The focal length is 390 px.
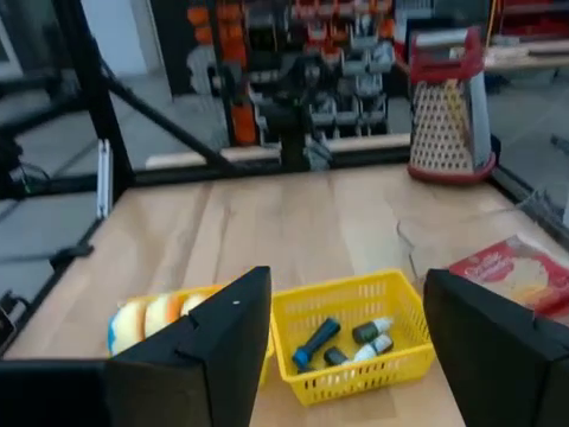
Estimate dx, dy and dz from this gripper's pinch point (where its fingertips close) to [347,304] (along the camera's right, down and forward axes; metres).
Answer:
(0.054, 0.082, 0.317)

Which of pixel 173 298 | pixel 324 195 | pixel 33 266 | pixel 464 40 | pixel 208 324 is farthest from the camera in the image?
pixel 33 266

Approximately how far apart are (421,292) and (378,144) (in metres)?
0.502

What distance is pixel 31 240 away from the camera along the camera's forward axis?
239.0cm

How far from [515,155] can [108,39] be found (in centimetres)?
421.4

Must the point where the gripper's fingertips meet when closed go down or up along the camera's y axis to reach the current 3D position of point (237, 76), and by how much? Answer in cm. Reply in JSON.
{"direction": "up", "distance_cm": 22.9}

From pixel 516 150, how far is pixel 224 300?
3309mm

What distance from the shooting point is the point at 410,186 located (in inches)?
28.30

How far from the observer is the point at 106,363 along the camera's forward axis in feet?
0.121

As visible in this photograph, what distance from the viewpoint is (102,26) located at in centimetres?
426.0

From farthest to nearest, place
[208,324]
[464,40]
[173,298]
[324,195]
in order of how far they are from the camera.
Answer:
1. [324,195]
2. [464,40]
3. [173,298]
4. [208,324]

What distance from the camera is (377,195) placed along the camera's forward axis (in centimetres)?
70.3

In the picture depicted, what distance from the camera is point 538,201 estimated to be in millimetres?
591

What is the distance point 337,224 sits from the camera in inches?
24.78

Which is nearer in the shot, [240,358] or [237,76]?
[240,358]

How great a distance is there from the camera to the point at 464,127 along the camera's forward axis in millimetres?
639

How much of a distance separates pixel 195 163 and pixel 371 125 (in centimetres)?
179.3

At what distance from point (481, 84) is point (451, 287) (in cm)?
65.0

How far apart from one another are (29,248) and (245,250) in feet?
7.330

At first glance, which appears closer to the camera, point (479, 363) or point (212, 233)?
point (479, 363)

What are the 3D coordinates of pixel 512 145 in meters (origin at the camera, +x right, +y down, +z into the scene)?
(1.797, -0.536, 2.895)

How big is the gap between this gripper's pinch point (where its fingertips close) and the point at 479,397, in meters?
0.044

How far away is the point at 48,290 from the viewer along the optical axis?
0.552 metres

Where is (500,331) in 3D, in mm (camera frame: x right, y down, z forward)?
(39, 21, 67)

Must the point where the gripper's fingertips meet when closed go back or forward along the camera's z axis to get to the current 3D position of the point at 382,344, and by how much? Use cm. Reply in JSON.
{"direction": "forward", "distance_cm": 27.4}

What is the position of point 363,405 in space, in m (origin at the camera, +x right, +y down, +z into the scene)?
(0.073, 0.176, 0.345)

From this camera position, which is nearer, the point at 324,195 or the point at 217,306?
the point at 217,306
